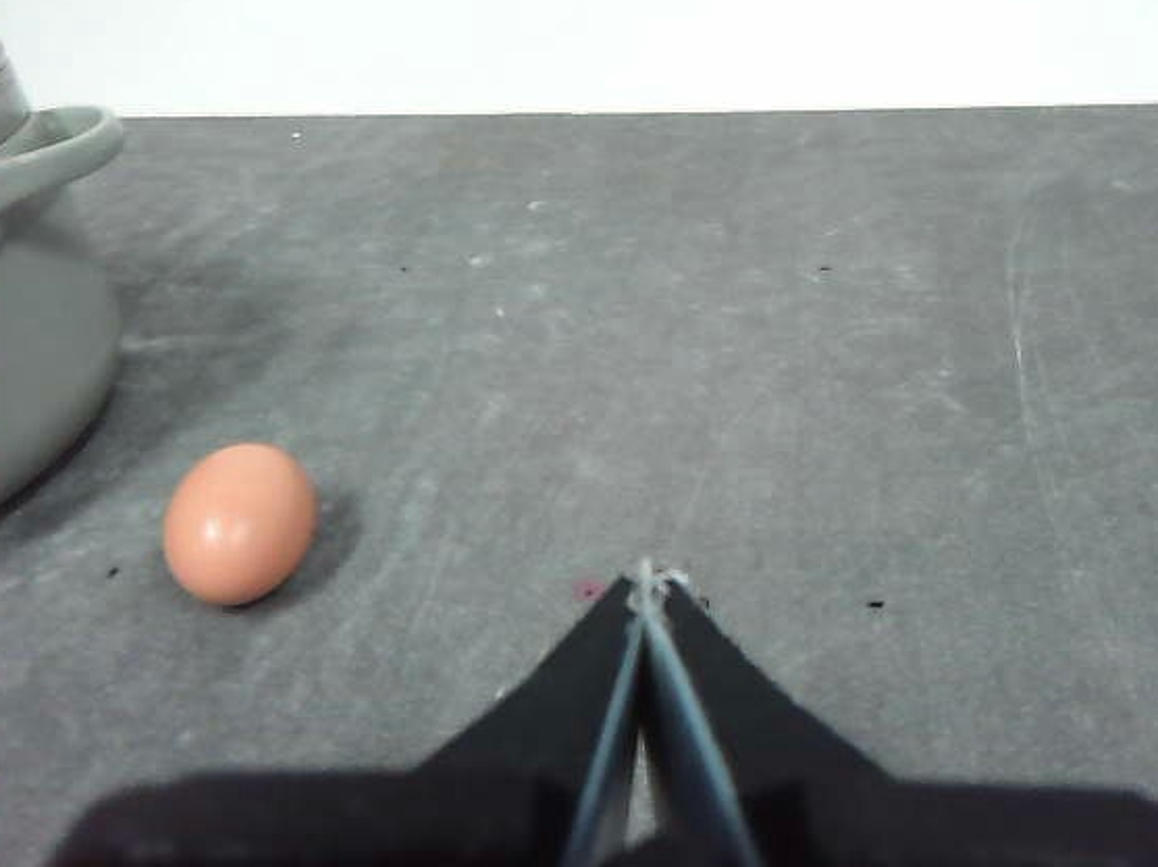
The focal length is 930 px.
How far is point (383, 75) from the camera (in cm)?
72.4
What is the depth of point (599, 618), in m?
0.11
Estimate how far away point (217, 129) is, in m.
0.71
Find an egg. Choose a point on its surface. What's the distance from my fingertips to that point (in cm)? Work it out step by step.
Where the fingertips would meet: pixel (654, 596), depth ≈ 13.4 cm
Egg: pixel (238, 527), depth ≈ 27.8 cm
Ahead = object depth − fingertip depth = 27.8 − 13.4 = 14.4 cm
Right of the fingertips ≈ -12.3 cm
Down from the fingertips ≈ 0.7 cm
Straight-line distance = √(ahead² + right² + down²) = √(14.4² + (-12.3)² + 0.7²) = 19.0 cm
